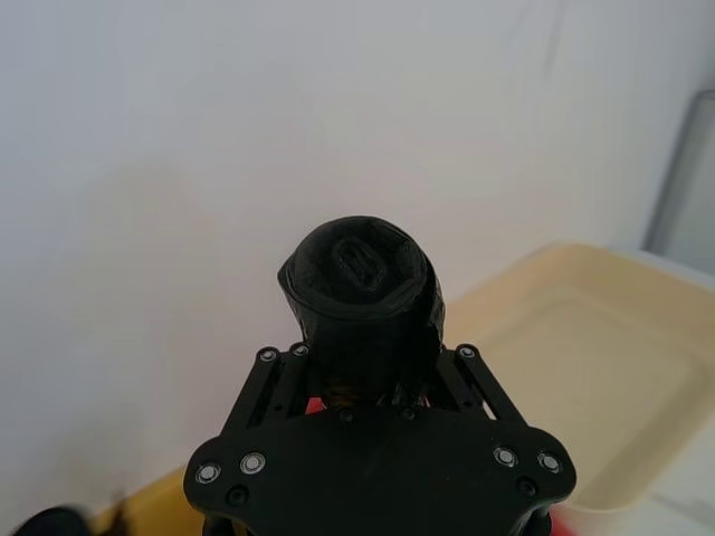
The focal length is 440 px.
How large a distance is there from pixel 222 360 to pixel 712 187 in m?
0.844

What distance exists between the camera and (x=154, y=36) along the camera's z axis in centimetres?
22.4

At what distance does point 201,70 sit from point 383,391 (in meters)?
0.205

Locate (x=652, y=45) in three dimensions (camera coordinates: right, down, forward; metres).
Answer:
(0.332, -0.252, 0.487)

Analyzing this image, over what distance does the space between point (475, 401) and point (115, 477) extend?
302mm

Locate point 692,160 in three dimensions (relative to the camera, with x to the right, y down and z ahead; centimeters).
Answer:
(53.8, -17.6, 69.7)

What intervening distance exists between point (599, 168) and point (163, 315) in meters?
0.523

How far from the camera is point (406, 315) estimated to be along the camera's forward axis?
11.9cm

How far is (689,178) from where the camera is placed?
71.7cm

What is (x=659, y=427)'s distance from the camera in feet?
1.496

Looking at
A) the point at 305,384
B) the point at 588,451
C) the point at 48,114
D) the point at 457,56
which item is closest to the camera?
the point at 305,384

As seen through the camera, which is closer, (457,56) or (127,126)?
(127,126)

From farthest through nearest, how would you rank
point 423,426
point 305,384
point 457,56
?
point 457,56, point 305,384, point 423,426

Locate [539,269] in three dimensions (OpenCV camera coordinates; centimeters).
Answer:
(23.9, 0.0, 57.4)

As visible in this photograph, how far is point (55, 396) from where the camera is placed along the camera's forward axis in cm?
26.6

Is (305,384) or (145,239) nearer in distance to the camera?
(305,384)

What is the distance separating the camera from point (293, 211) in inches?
12.59

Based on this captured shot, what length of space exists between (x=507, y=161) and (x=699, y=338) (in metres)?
0.346

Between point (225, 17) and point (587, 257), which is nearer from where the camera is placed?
point (225, 17)

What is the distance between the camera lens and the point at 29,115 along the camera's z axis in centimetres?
20.9

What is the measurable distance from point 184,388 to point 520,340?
428mm

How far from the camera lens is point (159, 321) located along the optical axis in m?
0.290

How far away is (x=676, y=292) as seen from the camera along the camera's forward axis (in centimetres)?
56.7
